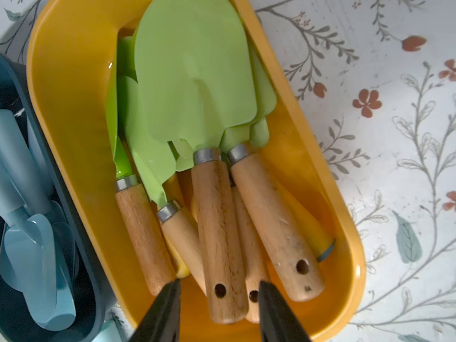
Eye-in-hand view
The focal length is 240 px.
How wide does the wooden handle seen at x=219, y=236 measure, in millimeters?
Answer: 21 millimeters
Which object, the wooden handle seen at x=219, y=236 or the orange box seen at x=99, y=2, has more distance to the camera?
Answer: the orange box
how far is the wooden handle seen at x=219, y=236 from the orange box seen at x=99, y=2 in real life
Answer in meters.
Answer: 0.172 meters
